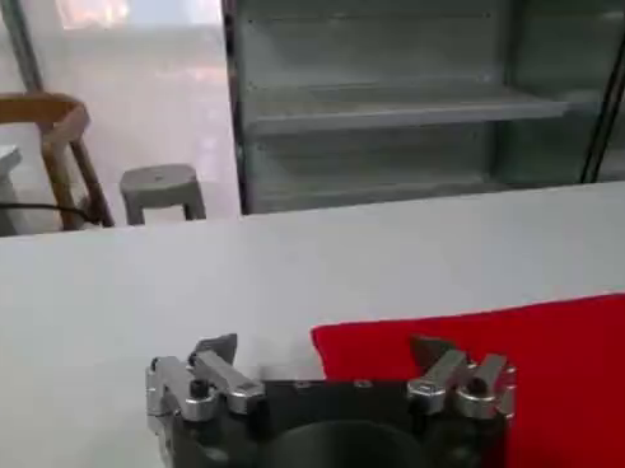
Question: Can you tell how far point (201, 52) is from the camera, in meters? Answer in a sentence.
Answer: Point (201, 52) is at a depth of 1.457 m.

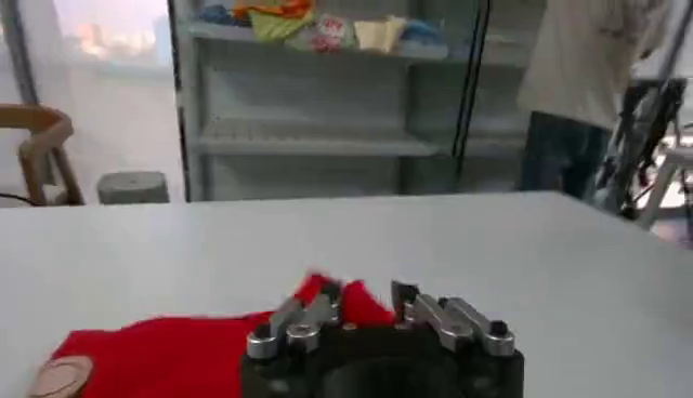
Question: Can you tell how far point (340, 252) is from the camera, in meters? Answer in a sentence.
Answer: Point (340, 252) is at a depth of 0.455 m.

